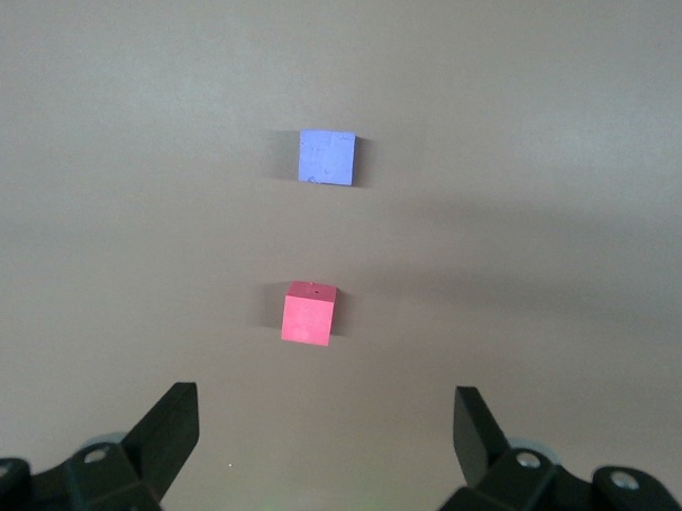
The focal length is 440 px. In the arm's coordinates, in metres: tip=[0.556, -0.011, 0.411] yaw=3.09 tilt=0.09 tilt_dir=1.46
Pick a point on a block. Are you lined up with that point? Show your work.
Block: pixel (309, 300)
Going straight down, the gripper lands at: (348, 237)
Offset right in the picture ~ -0.048 m
Offset up in the picture ~ -0.069 m
Picture right, in the arm's axes = (cos(yaw), sin(yaw)) = (cos(3.09), sin(3.09)) = (-0.999, 0.052)
Picture up, in the arm's axes = (-sin(yaw), cos(yaw)) = (-0.052, -0.999)
Move = offset right * picture right + offset up * picture up = -0.048 * (-0.999, 0.052) + (-0.069) * (-0.052, -0.999) = (0.052, 0.066) m
New position = tip + move = (0.556, -0.011) + (0.052, 0.066) = (0.608, 0.055) m
Distance to move = sqrt(0.052**2 + 0.066**2) = 0.084 m
Lined up (within 0.02 m)? 0.084 >= 0.02, so no
